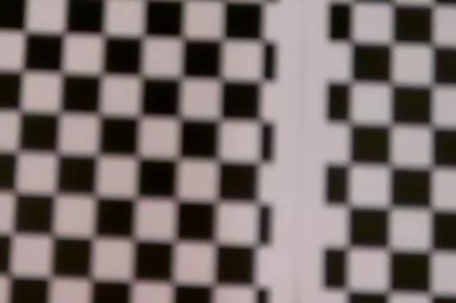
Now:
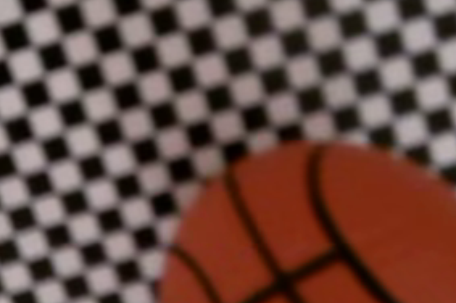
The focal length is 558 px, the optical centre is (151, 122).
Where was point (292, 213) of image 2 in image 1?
out of view
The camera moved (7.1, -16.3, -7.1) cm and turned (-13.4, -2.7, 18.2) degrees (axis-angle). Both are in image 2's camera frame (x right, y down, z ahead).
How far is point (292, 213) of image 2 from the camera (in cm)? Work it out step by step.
Same point in image 1: out of view, so can't triangulate
Depth by eye ≈ 10.2 cm
